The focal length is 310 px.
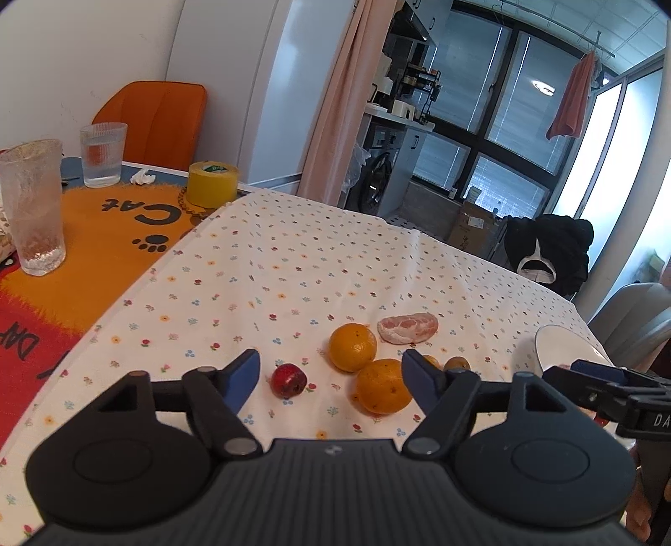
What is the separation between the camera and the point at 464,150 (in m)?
2.467

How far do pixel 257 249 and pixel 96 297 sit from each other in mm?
188

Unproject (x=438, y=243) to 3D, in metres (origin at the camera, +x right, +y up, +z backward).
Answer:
(0.194, 0.069, -0.548)

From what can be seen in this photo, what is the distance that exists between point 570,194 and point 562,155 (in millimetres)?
503

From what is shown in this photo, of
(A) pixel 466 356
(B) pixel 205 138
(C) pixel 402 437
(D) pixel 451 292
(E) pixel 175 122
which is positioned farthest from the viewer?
(B) pixel 205 138

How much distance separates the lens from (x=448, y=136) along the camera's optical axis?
248.3 centimetres

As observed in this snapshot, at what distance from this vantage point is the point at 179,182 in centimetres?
46.8

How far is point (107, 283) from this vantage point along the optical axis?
24.3 cm

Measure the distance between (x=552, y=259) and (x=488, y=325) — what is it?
3.240 feet

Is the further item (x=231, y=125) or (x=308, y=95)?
(x=308, y=95)

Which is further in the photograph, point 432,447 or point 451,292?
point 451,292

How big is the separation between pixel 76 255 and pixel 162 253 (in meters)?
0.107

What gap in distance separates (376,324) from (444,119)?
9.190 ft

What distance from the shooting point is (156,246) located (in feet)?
1.032

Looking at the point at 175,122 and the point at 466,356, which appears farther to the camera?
the point at 175,122

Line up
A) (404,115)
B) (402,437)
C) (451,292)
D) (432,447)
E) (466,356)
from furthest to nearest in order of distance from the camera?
(404,115)
(451,292)
(466,356)
(402,437)
(432,447)

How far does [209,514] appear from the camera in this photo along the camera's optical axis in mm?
39

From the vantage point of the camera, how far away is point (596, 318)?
39.20 inches

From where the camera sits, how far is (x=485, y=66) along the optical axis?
206.3cm

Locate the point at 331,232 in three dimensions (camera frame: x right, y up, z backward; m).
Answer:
(-0.002, 0.072, -0.459)

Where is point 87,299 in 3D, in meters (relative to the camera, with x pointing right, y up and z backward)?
(-0.224, -0.016, -0.219)

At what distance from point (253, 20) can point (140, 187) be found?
0.685m

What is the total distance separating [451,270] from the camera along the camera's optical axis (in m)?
0.455
